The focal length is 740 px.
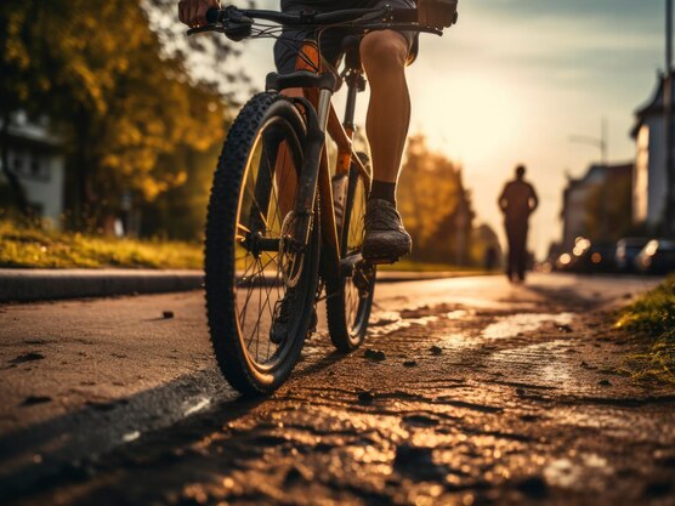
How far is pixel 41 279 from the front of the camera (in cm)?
526

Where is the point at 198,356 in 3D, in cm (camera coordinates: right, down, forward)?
(-54, 40, 290)

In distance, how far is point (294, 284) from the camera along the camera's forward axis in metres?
2.71

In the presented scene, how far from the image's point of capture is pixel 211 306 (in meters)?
2.05

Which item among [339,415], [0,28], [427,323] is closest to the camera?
[339,415]

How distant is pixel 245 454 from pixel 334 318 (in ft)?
5.56

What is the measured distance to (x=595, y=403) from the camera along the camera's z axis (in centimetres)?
213

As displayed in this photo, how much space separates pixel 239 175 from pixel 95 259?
19.1ft

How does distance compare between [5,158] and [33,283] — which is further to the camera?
[5,158]

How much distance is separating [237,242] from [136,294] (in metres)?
4.30

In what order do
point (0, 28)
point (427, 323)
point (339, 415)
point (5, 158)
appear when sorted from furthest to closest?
point (5, 158), point (0, 28), point (427, 323), point (339, 415)

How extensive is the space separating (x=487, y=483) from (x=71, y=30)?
17.0m

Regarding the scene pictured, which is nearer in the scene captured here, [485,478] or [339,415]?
[485,478]

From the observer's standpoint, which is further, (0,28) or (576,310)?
(0,28)

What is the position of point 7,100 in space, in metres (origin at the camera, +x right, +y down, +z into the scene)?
(-8.70, -4.04, 19.58)

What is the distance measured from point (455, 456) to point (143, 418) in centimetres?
77

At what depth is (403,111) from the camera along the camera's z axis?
10.3 ft

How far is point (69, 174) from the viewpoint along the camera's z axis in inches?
1703

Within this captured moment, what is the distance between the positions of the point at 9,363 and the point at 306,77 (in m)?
1.43

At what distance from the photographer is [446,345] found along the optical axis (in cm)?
356

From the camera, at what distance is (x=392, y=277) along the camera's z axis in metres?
11.8

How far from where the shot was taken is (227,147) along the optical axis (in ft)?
7.13

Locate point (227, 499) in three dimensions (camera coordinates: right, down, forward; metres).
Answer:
(-0.20, 0.45, 1.35)
